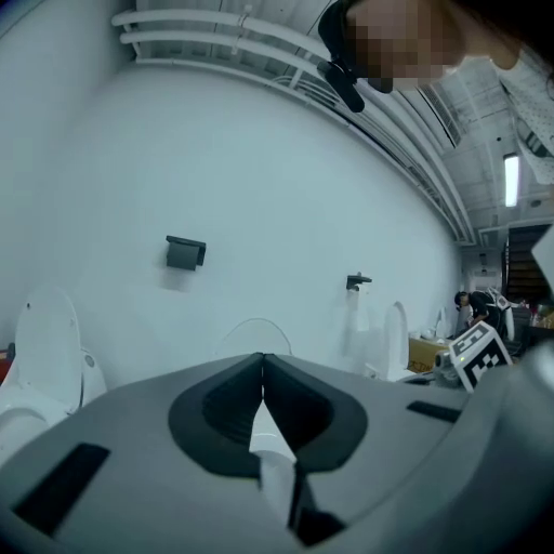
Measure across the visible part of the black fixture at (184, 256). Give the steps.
Real size ≈ 13.2 cm
Endpoints: (182, 269), (187, 239)
Apparent size = √((187 − 182)² + (269 − 239)²) = 30 px
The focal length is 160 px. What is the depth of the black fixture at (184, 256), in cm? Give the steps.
Distance from the camera = focal length × real size / apparent size = 160 × 13.2 / 30 = 70.4 cm
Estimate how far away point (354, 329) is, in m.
1.111
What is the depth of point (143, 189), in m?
0.684
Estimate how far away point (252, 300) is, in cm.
86.6
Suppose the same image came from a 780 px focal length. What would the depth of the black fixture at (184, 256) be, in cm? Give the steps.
Distance from the camera = focal length × real size / apparent size = 780 × 13.2 / 30 = 343.2 cm
